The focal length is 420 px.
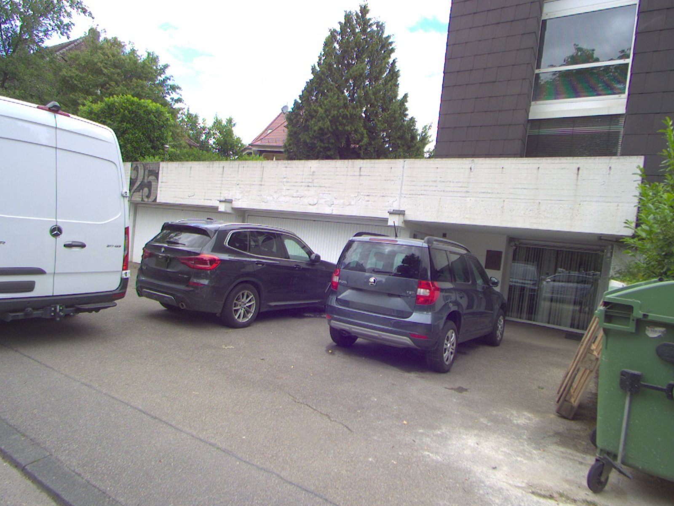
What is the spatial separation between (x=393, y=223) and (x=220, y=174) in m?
5.96

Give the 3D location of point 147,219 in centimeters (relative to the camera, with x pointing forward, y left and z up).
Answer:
(1514, 687, 117)

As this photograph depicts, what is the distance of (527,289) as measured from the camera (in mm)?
10693

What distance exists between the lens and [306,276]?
25.9ft

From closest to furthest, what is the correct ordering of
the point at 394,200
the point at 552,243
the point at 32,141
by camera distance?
the point at 32,141 < the point at 394,200 < the point at 552,243

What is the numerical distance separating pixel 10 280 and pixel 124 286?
1261mm

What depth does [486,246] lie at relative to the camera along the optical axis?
10560 mm

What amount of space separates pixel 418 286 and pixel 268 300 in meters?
3.04

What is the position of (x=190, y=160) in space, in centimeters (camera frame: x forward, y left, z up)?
(1618, 565, 341)

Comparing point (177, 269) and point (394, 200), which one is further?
point (394, 200)

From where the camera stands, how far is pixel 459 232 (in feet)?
35.9

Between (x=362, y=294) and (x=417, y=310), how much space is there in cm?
79

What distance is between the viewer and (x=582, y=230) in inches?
297

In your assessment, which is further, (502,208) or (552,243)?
(552,243)

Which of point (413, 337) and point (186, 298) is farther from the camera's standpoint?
point (186, 298)

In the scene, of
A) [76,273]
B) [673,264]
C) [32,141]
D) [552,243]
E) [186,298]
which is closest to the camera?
[673,264]

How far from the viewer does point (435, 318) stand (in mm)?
4962

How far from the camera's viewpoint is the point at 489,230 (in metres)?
9.06

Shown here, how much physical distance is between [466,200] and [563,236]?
6.85ft

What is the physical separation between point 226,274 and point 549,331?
752 cm

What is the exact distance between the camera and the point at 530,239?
1051 centimetres

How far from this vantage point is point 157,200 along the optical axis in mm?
13889

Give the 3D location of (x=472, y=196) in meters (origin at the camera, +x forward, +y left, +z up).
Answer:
(8.57, -2.78, 1.11)
